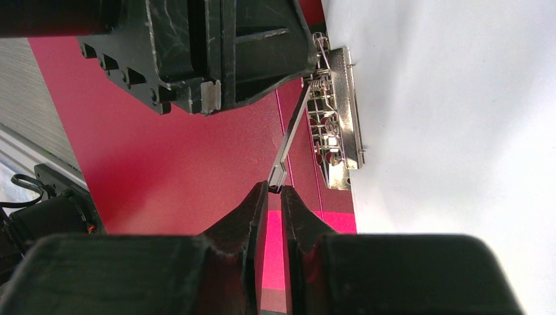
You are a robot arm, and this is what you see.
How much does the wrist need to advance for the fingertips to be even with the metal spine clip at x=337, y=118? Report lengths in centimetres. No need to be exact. 4 cm
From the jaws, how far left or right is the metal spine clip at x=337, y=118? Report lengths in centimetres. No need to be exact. right 4 cm
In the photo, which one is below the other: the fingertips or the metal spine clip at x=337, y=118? the fingertips
